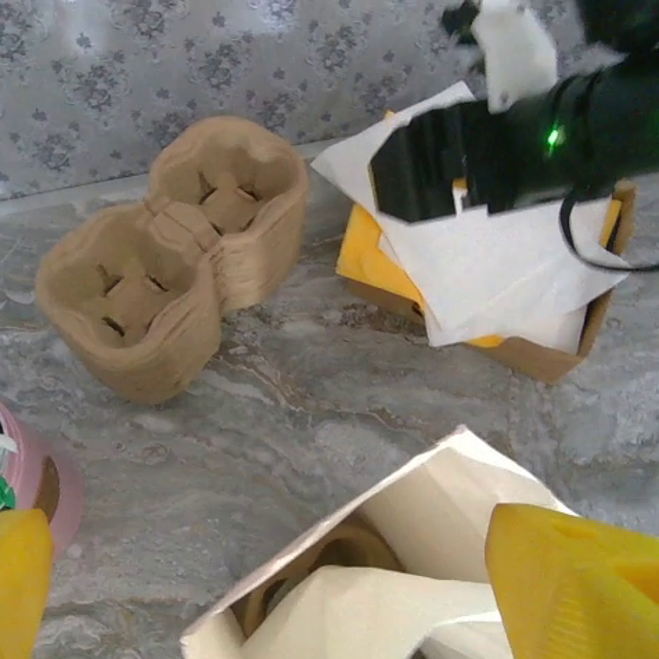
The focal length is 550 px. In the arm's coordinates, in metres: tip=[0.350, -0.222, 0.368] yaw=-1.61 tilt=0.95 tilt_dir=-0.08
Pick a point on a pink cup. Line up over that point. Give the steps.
Pink cup: pixel (56, 493)
Where the gripper would land: (243, 606)
Error right in the image ~ -0.127 m
Error up in the image ~ 0.064 m
Image right, in the arm's axes = (cos(yaw), sin(yaw)) = (cos(-1.61), sin(-1.61)) = (-0.039, -0.999)
Image up, in the arm's axes = (-sin(yaw), cos(yaw)) = (0.999, -0.039)
Move = error right * image right + error up * image up = -0.127 * (-0.039, -0.999) + 0.064 * (0.999, -0.039) = (0.069, 0.124) m
New position = tip + move = (0.350, -0.222) + (0.069, 0.124) = (0.419, -0.098) m
Length of the move = sqrt(0.069**2 + 0.124**2) = 0.142 m
Lined up already (within 0.02 m)? 0.142 >= 0.02, so no
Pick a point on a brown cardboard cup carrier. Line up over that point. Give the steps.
Brown cardboard cup carrier: pixel (169, 263)
Where the gripper would land: (243, 606)
Error right in the image ~ -0.057 m
Error up in the image ~ 0.214 m
Image right, in the arm's axes = (cos(yaw), sin(yaw)) = (cos(-1.61), sin(-1.61)) = (-0.039, -0.999)
Image up, in the arm's axes = (-sin(yaw), cos(yaw)) = (0.999, -0.039)
Move = error right * image right + error up * image up = -0.057 * (-0.039, -0.999) + 0.214 * (0.999, -0.039) = (0.216, 0.049) m
New position = tip + move = (0.350, -0.222) + (0.216, 0.049) = (0.566, -0.173) m
Length of the move = sqrt(0.216**2 + 0.049**2) = 0.221 m
Lined up already (within 0.02 m)? 0.221 >= 0.02, so no
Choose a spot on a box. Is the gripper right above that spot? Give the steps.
Box: pixel (543, 359)
Where the gripper would land: (243, 606)
Error right in the image ~ 0.248 m
Error up in the image ~ 0.184 m
Image right, in the arm's axes = (cos(yaw), sin(yaw)) = (cos(-1.61), sin(-1.61)) = (-0.039, -0.999)
Image up, in the arm's axes = (-sin(yaw), cos(yaw)) = (0.999, -0.039)
Move = error right * image right + error up * image up = 0.248 * (-0.039, -0.999) + 0.184 * (0.999, -0.039) = (0.174, -0.255) m
New position = tip + move = (0.350, -0.222) + (0.174, -0.255) = (0.524, -0.477) m
Length of the move = sqrt(0.174**2 + (-0.255)**2) = 0.309 m
Lined up (within 0.02 m)? 0.309 >= 0.02, so no
